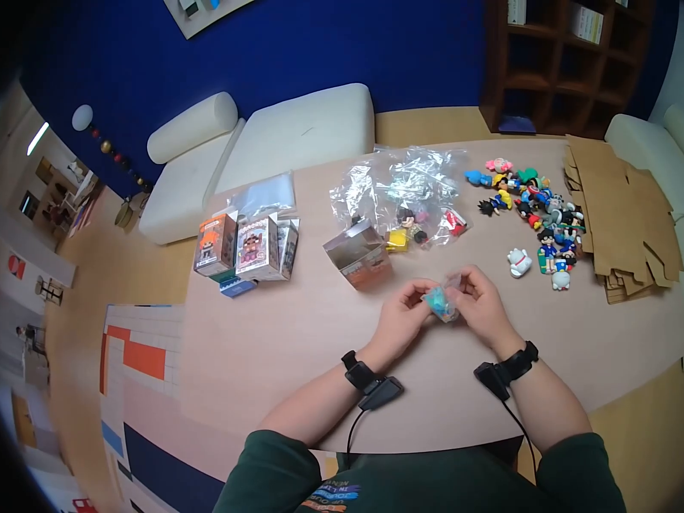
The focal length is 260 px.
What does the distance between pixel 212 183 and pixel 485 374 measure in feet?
6.042

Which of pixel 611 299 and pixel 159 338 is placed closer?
pixel 611 299

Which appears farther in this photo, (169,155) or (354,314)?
(169,155)

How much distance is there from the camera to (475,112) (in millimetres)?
1596

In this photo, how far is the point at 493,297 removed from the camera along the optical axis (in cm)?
33.2

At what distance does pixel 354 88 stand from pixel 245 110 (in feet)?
3.349

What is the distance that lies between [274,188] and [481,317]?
56.0 centimetres

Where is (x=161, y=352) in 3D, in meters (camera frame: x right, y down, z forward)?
(-1.382, 0.700, 1.539)

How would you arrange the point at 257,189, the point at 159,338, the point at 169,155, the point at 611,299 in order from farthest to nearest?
the point at 169,155 > the point at 159,338 > the point at 257,189 > the point at 611,299

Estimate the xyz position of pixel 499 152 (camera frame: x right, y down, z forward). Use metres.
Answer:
(0.393, -0.269, 0.542)

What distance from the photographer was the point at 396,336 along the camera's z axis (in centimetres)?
36.0

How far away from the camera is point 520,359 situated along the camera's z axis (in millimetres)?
293

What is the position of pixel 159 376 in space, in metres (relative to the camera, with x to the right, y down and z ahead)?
(-1.406, 0.878, 1.477)

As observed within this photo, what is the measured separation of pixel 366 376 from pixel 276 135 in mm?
1502

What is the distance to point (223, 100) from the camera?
5.248ft

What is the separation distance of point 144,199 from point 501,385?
13.151 ft

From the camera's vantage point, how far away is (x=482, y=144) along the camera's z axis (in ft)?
1.877

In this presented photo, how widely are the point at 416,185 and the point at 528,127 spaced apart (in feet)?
5.733

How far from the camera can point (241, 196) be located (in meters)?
0.680

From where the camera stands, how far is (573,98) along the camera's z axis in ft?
3.454

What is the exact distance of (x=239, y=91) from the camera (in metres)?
1.812

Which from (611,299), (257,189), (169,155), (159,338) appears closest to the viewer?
(611,299)
